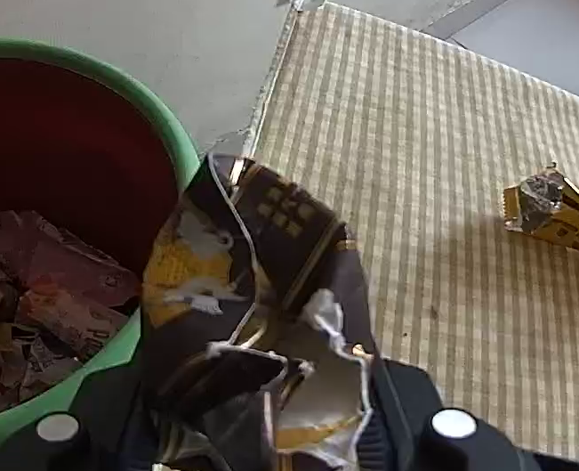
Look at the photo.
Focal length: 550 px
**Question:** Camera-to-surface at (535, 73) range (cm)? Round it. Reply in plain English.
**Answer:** Close to 124 cm.

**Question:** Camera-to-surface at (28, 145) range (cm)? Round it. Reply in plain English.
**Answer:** Close to 34 cm.

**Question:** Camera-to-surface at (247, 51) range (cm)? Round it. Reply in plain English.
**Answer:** Close to 68 cm.

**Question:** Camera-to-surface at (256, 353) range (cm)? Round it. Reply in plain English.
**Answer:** Close to 8 cm.

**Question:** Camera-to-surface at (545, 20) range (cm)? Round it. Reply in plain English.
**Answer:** Close to 143 cm.

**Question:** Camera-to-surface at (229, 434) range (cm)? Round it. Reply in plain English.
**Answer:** Close to 8 cm.

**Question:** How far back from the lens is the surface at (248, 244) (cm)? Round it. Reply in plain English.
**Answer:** It's 9 cm away.

